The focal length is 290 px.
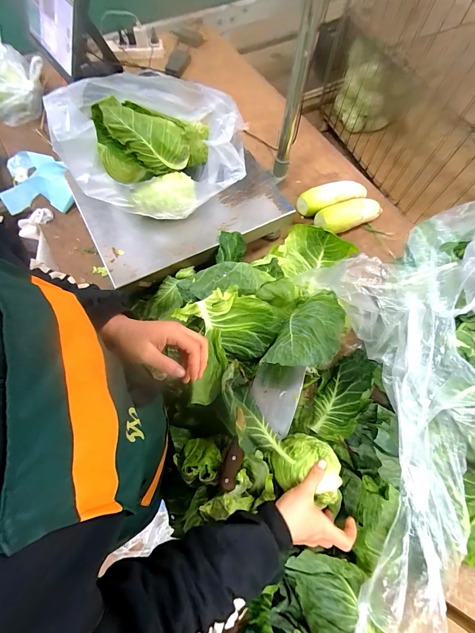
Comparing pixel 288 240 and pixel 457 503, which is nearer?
pixel 457 503

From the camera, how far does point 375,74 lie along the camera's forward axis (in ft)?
5.176

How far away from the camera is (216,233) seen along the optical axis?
2.370 ft

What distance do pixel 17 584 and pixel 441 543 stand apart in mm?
532

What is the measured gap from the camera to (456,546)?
1.572 feet

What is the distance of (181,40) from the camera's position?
1112 mm

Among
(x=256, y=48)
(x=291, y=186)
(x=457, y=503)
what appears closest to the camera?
(x=457, y=503)

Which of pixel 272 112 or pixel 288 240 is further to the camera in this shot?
pixel 272 112

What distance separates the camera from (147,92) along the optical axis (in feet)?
1.929

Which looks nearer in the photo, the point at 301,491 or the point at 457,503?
the point at 301,491

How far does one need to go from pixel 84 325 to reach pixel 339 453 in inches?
19.60

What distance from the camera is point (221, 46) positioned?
109.0 centimetres

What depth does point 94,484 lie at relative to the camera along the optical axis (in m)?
0.255

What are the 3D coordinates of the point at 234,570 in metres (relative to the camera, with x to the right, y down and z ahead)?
(-0.003, 0.323, 0.371)

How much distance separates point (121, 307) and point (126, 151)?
40.0 cm

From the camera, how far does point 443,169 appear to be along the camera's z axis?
1.525 meters

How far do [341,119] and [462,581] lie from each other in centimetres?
229.1

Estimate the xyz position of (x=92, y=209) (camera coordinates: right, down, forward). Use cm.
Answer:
(-36.6, -27.2, 74.0)

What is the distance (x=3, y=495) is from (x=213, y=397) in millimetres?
415

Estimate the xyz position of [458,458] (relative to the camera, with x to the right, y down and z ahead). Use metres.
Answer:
(0.428, 0.276, 0.565)

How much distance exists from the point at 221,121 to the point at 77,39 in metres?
0.600

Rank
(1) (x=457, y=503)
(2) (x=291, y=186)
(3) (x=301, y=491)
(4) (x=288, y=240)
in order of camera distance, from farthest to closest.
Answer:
1. (2) (x=291, y=186)
2. (4) (x=288, y=240)
3. (1) (x=457, y=503)
4. (3) (x=301, y=491)

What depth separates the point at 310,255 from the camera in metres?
0.841
